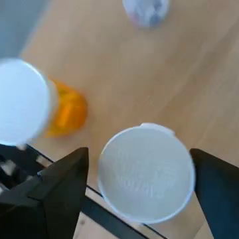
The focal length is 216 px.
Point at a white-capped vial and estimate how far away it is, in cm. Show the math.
Location: (146, 173)
Edge pixels: (98, 173), (194, 173)
Span in pixels = 194 − 98 = 96 px
Real span ≈ 4.1 cm
Depth = focal length × real span ÷ span in pixels = 216 × 4.1 ÷ 96 = 9.2 cm
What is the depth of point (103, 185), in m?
0.09
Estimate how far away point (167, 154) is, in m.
0.09
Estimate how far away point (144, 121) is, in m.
0.17
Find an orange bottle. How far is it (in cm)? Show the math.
Location: (26, 102)
Edge pixels: (5, 144), (45, 75)
Span in pixels = √((45 − 5)² + (144 − 75)²) = 80 px
Real span ≈ 4.1 cm
Depth = focal length × real span ÷ span in pixels = 216 × 4.1 ÷ 80 = 11.1 cm
